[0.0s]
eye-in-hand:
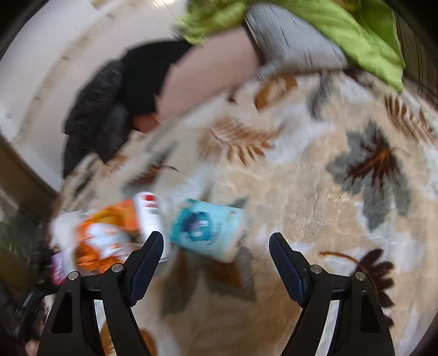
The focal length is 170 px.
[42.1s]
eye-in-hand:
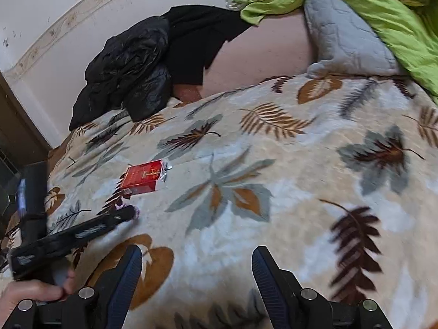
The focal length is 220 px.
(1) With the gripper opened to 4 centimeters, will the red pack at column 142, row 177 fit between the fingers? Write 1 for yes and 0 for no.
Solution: 0
